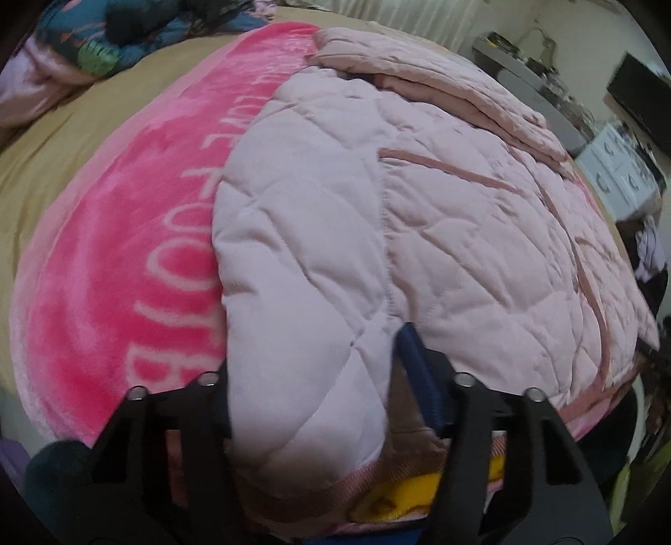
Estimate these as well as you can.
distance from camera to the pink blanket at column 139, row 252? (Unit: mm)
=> The camera is 113 mm from the pink blanket at column 139, row 252.
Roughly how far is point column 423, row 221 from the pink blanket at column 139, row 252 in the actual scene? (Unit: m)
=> That's roughly 0.155 m.
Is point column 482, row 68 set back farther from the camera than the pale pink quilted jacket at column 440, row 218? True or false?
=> True.
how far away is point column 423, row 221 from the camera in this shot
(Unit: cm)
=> Close to 12.6 cm.
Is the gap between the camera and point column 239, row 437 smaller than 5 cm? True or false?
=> False.
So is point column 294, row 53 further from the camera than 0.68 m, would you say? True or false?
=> False.
